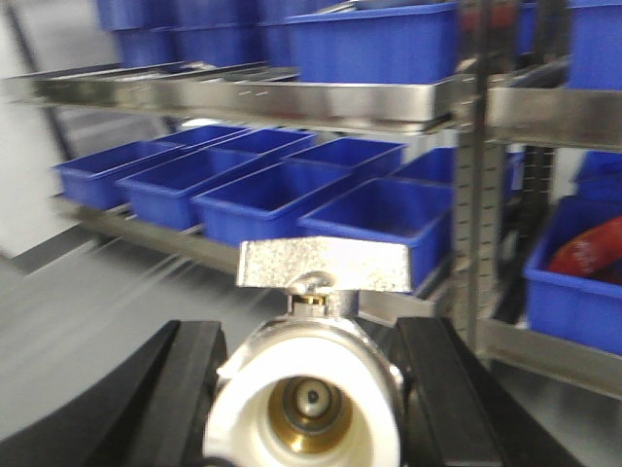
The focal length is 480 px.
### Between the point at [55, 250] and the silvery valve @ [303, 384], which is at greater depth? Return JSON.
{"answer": "point at [55, 250]"}

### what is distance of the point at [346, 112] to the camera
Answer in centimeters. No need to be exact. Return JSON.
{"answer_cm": 97}

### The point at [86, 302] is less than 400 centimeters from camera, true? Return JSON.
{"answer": true}

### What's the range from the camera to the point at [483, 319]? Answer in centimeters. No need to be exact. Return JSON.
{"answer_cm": 104}

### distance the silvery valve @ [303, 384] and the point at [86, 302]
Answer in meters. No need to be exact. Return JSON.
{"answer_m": 2.34}

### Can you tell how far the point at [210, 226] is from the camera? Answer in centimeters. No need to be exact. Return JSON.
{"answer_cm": 178}

